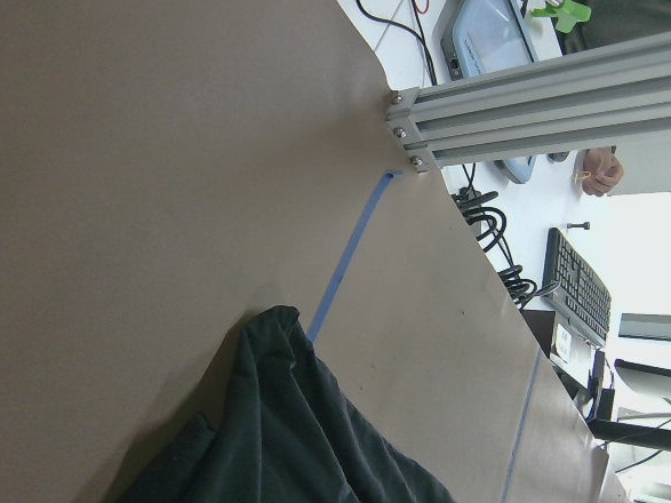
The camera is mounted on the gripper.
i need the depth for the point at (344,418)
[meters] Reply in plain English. The point at (344,418) lies at roughly 0.37 metres from the camera.
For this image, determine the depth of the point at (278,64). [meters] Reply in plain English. The photo places the point at (278,64) at a depth of 0.35 metres.
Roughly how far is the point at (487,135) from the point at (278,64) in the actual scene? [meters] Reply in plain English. The point at (487,135) and the point at (278,64) are 0.16 metres apart.
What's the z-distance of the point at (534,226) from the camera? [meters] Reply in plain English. The distance from the camera to the point at (534,226) is 0.98 metres.
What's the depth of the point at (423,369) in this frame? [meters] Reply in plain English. The point at (423,369) is at a depth of 0.48 metres.
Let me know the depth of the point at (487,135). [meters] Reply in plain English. The depth of the point at (487,135) is 0.40 metres.
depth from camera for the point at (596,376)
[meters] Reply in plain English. The distance from the camera to the point at (596,376) is 1.16 metres.
